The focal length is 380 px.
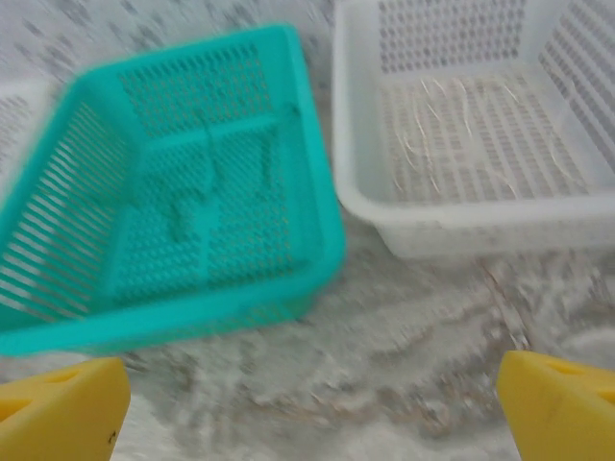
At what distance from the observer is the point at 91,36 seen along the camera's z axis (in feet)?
1.45

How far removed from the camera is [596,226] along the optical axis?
24.2 cm

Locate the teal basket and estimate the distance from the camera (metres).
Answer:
[173, 307], 0.209 metres

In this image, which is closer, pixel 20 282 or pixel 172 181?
pixel 20 282

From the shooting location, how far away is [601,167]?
13.17 inches

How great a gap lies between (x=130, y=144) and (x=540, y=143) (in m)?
0.46

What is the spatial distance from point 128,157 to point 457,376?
0.42m

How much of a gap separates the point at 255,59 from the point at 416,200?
0.823 ft

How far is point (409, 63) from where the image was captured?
1.539 ft

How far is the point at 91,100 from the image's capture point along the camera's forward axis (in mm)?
424

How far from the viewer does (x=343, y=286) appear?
31.8 cm

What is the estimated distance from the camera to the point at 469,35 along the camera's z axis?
1.463ft

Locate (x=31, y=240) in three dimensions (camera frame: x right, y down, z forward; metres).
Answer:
(-0.224, 0.008, 0.300)

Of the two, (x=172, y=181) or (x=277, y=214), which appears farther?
(x=172, y=181)

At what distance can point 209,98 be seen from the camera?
1.507 ft

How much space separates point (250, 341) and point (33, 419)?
0.800ft

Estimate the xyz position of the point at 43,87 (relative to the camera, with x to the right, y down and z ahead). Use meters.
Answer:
(-0.303, -0.164, 0.425)

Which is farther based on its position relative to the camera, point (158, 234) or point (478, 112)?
point (478, 112)
